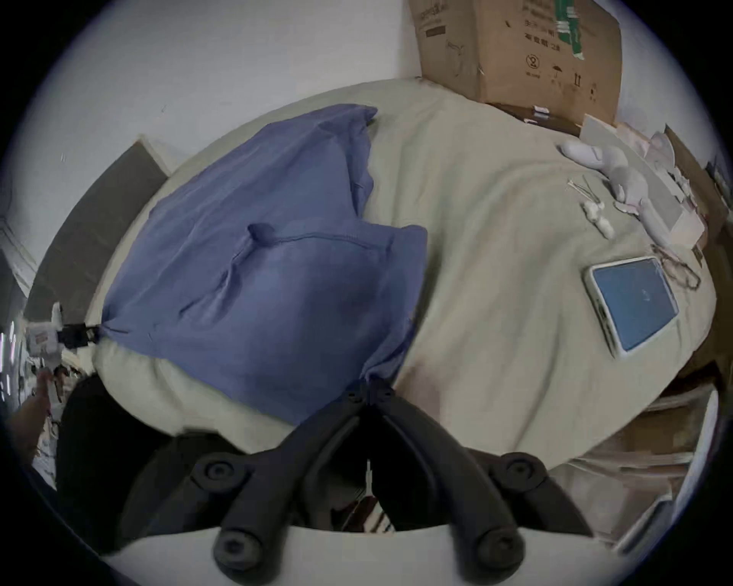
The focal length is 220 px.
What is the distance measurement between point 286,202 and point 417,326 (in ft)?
0.618

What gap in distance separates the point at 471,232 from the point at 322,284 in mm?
115

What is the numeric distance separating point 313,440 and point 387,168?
0.777 feet

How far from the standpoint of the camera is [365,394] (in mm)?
92

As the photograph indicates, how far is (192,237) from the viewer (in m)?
0.222

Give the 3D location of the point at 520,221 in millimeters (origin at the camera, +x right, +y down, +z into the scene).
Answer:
(125, -59, 142)

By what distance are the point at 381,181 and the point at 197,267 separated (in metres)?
0.228

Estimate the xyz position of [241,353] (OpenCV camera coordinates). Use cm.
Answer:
(-9.6, 4.7, 14.5)

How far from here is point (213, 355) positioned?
0.151 m

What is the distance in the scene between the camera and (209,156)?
523mm

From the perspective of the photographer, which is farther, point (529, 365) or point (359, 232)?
point (359, 232)

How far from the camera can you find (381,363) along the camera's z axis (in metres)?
0.119

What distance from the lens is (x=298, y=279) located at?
0.505 feet

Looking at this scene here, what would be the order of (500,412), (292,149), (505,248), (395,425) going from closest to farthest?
(395,425) → (500,412) → (505,248) → (292,149)

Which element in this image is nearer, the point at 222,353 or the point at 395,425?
the point at 395,425

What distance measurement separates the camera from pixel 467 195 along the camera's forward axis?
165 millimetres

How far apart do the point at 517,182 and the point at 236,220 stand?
0.314m

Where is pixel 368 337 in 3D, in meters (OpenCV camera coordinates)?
(0.002, 0.027, 0.134)

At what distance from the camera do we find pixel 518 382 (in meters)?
0.093

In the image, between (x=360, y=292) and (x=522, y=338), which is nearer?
(x=522, y=338)

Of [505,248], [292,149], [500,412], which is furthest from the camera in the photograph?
[292,149]

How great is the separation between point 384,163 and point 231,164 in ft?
0.980

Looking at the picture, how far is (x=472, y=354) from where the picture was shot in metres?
0.107
